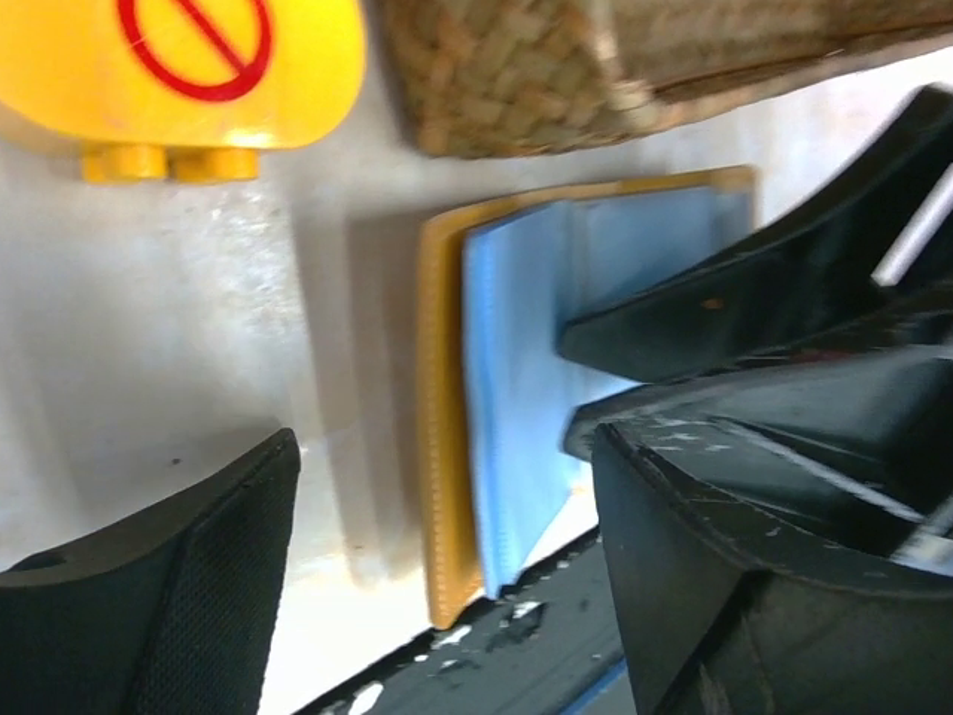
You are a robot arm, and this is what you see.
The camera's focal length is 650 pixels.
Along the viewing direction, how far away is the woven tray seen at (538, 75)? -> That's 12.3 centimetres.
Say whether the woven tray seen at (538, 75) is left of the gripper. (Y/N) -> N.
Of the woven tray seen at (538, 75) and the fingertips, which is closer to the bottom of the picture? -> The fingertips are closer to the bottom edge than the woven tray seen at (538, 75).
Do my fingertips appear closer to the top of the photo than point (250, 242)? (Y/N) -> N.
